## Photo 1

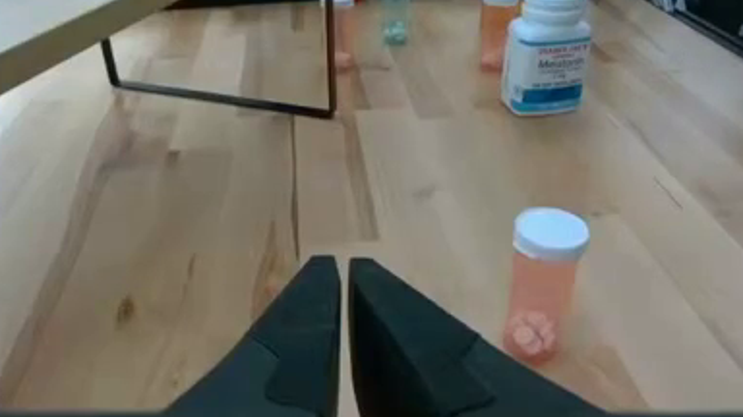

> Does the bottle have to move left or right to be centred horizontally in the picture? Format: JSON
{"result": "left"}
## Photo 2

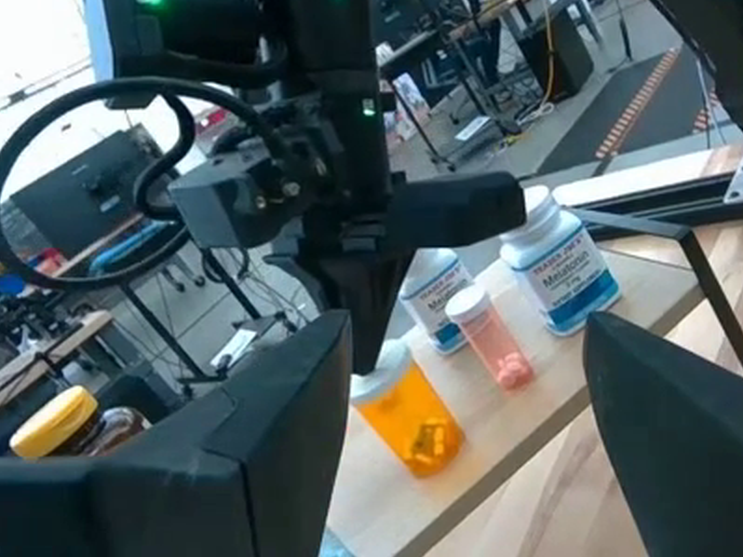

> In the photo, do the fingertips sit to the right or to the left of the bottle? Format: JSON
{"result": "left"}
